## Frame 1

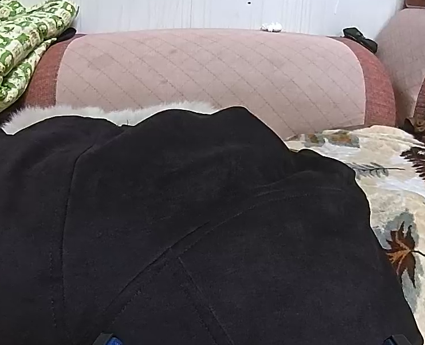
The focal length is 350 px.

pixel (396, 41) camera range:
31.5 in.
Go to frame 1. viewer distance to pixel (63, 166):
8.2 in.
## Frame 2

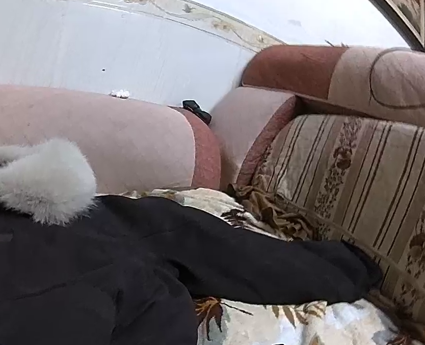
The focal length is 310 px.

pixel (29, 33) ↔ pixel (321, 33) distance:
44.1 in.
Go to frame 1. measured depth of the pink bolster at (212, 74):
25.8 in.
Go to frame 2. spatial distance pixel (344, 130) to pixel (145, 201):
19.0 in.
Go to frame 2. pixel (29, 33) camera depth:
29.2 in.
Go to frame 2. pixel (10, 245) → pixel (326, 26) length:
56.4 in.
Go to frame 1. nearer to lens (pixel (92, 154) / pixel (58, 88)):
Pixel (92, 154).
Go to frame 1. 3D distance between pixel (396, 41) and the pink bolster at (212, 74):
20.7 in.
